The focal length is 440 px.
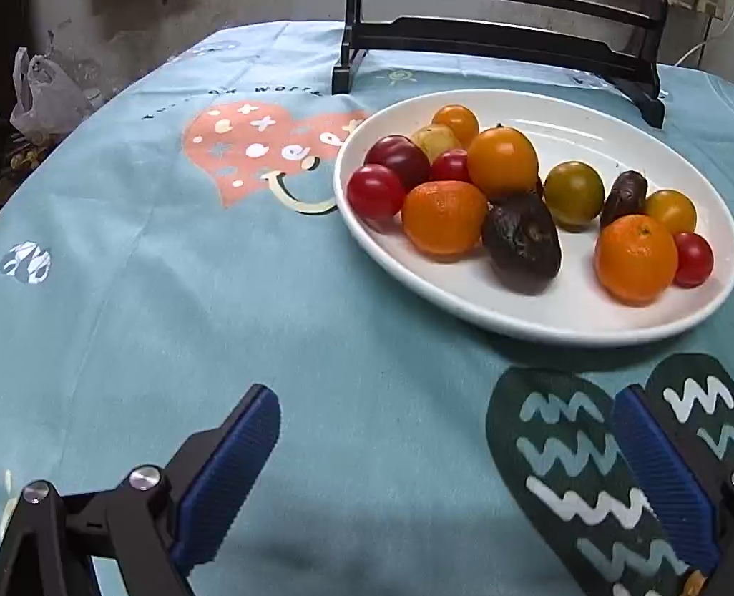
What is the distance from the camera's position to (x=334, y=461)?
16.3 centimetres

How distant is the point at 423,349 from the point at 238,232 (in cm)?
13.0

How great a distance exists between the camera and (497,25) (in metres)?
0.40

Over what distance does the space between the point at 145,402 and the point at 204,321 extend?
51 millimetres

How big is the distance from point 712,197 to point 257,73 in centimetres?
45.1

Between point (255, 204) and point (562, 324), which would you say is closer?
point (562, 324)

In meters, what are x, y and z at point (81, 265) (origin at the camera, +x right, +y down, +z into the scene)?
(-0.178, -0.015, 0.230)

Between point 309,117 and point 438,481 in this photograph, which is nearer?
point 438,481

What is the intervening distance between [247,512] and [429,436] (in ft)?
0.26

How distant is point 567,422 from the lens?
0.548 ft

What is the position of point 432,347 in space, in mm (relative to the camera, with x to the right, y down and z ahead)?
(29, 22, 197)

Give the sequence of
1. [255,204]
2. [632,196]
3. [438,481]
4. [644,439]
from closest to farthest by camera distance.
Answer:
[644,439]
[438,481]
[632,196]
[255,204]

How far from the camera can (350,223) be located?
8.18 inches

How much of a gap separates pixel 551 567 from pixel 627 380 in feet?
0.31

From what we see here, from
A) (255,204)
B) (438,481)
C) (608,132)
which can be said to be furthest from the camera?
(608,132)

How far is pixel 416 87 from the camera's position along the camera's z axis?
0.39m

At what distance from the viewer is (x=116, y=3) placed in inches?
35.57

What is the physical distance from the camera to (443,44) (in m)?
0.41

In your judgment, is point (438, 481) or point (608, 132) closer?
point (438, 481)

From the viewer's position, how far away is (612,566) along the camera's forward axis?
12.5 cm

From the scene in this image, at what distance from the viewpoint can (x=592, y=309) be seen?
0.659 feet

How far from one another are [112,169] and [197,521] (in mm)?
304

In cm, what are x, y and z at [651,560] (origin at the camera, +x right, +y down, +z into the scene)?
(10.4, 10.7, 12.3)
